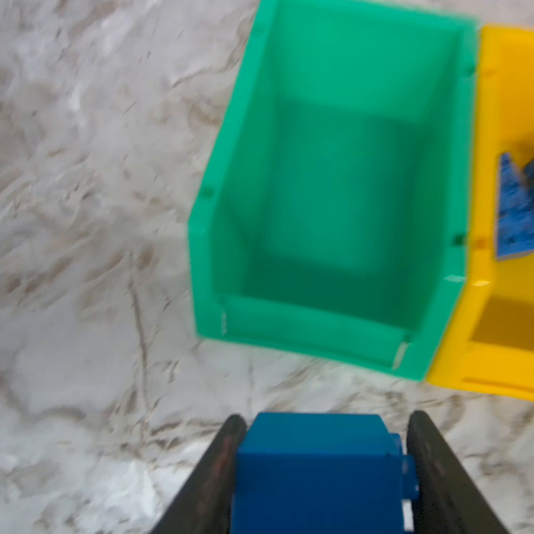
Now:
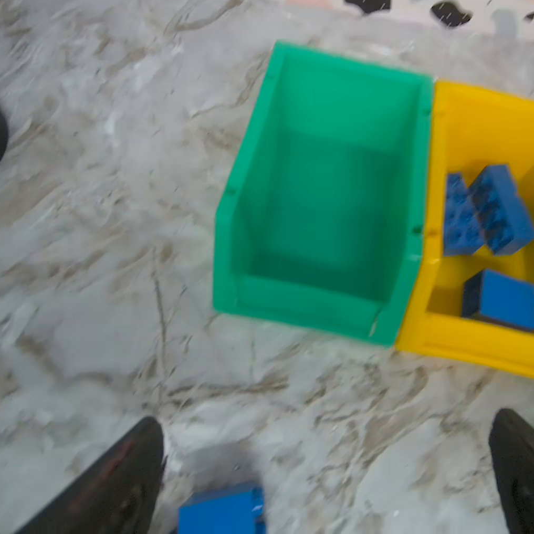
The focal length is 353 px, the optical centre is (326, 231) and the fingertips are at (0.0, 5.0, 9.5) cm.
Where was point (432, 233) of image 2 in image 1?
[480, 244]
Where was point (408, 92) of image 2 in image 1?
[443, 42]
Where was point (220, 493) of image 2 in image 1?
out of view
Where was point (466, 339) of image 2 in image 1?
[519, 374]
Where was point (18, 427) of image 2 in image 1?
out of view
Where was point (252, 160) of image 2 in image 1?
[237, 146]
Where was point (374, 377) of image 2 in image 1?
[398, 408]
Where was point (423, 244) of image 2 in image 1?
[468, 259]
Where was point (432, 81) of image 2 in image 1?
[477, 27]
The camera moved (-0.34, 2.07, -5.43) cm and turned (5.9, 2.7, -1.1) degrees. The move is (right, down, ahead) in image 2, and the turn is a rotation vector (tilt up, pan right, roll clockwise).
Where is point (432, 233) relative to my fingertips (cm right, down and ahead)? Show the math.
In image 1: (480, 244)
Lens distortion: small
Corrected for the turn = (480, 244) rotated by (-5.9, -2.7, 1.1) degrees = (461, 283)
Disparity in y = 283 - 233 = 50 px
Pixels from centre = 283 - 231 = 52 px
Depth = (focal length · move down - pixels from centre · move ahead) / disparity = (353 · 2.07 - 52 · (-5.43)) / 50 = (730.71 - (-282.36)) / 50 = 1013.07 / 50 = 20.3 cm
Right of the camera = (x - centre x) · depth / focal length = (432 - 326) · 20.3 / 353 = 6.1 cm
Down from the camera = (y - centre y) · depth / focal length = (233 - 231) · 20.3 / 353 = 0.1 cm
From the fingertips = (right, down, depth) - fingertips = (6.1, 0.1, 20.3) - (0.0, 5.0, 9.5) = (6.1, -4.9, 10.8) cm
Between the fingers? no
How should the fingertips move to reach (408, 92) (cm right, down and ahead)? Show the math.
In image 1: (443, 42)
Lens distortion: small
Corrected for the turn = (443, 42) rotated by (-5.9, -2.7, 1.1) degrees = (423, 91)
Disparity in x = 423 - 408 = 15 px
Pixels from centre = 423 - 326 = 97 px
Depth = (focal length · move right - pixels from centre · move ahead) / disparity = (353 · (-0.34) - 97 · (-5.43)) / 15 = (-120.02 - (-526.71)) / 15 = 406.69 / 15 = 27.1 cm
Right of the camera ≈ 6.3 cm
Down from the camera ≈ -10.0 cm
From the fingertips = (right, down, depth) - fingertips = (6.3, -10.0, 27.1) - (0.0, 5.0, 9.5) = (6.3, -15.0, 17.6) cm
Between the fingers? no
